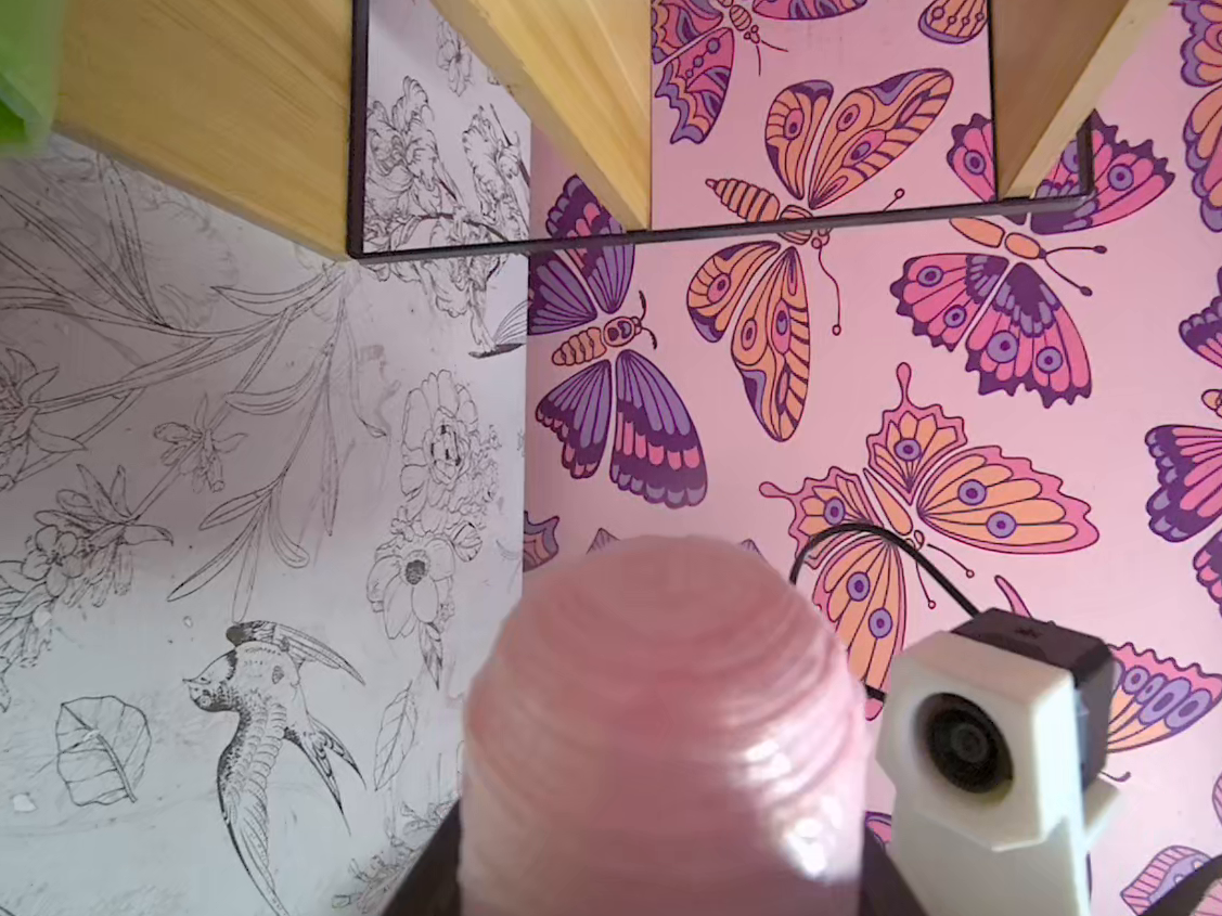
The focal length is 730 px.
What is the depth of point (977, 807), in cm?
15.7
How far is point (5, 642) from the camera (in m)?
0.236
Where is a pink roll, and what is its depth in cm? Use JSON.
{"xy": [745, 801], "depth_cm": 6.5}
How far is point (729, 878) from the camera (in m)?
0.064
